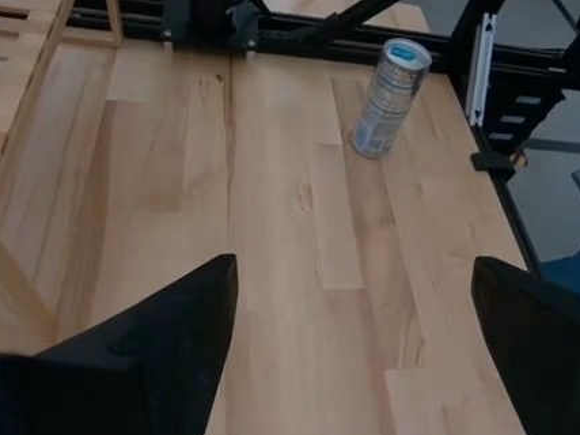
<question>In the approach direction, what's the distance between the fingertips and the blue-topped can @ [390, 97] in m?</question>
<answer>0.383m</answer>
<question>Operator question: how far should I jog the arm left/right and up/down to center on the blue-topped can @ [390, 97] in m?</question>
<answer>right by 0.057m and up by 0.002m</answer>
